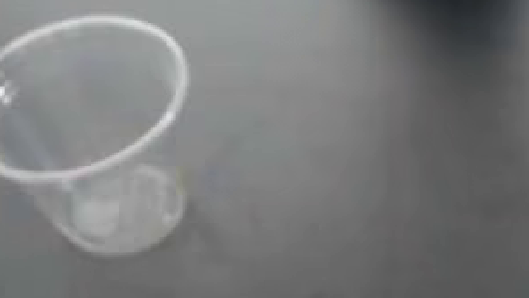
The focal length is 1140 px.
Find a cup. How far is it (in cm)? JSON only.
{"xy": [84, 131], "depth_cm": 49.7}
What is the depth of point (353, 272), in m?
0.463
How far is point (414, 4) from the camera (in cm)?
55.4
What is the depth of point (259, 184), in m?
0.496
